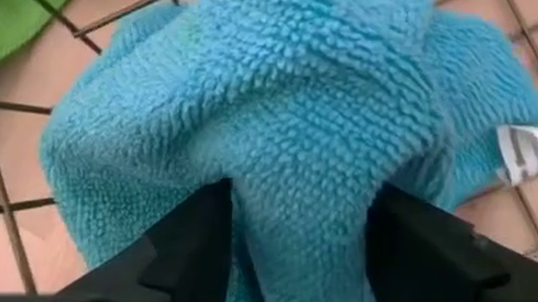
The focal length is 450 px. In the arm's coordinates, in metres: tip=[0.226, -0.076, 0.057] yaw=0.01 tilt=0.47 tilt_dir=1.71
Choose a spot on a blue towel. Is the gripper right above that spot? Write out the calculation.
Blue towel: at (301, 188)
Going straight down, the gripper lands at: (288, 201)
Error right in the picture ≈ 0.002 m
Error up in the picture ≈ 0.003 m
Picture right, in the arm's axes = (cos(yaw), sin(yaw)) = (cos(0.01), sin(0.01)) = (1.000, 0.010)
Picture up, in the arm's axes = (-sin(yaw), cos(yaw)) = (-0.010, 1.000)
Move = error right × picture right + error up × picture up = 0.002 × (1.000, 0.010) + 0.003 × (-0.010, 1.000) = (0.002, 0.003) m
Goal = tip + move = (0.226, -0.076) + (0.002, 0.003) = (0.228, -0.073) m
Length of the move = √(0.002² + 0.003²) = 0.004 m
Lined up (within 0.02 m)? 0.004 < 0.02, so yes
